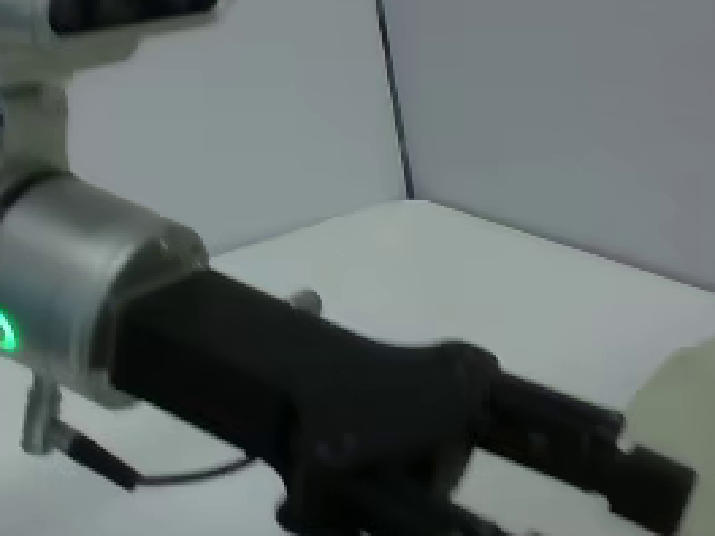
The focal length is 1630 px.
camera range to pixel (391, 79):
40.0 in
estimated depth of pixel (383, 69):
39.9 in
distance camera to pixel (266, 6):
38.2 in
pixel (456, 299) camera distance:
33.9 in
